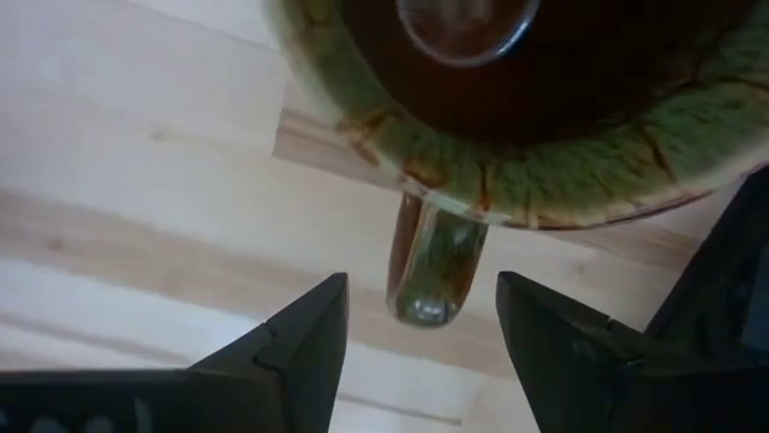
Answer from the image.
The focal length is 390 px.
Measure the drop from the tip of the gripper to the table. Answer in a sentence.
The tips are 87 millimeters up.
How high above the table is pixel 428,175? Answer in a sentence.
Its height is 114 millimeters.
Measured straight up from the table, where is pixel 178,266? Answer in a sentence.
It's 0 millimeters up.
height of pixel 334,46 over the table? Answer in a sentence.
It's 108 millimeters up.
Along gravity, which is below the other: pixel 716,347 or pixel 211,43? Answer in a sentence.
Pixel 211,43 is lower.
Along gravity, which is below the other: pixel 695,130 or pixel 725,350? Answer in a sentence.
It's pixel 725,350.
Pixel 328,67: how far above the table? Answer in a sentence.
It's 112 millimeters up.
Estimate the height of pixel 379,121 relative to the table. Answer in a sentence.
It's 111 millimeters up.
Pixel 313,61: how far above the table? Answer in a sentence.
Its height is 113 millimeters.
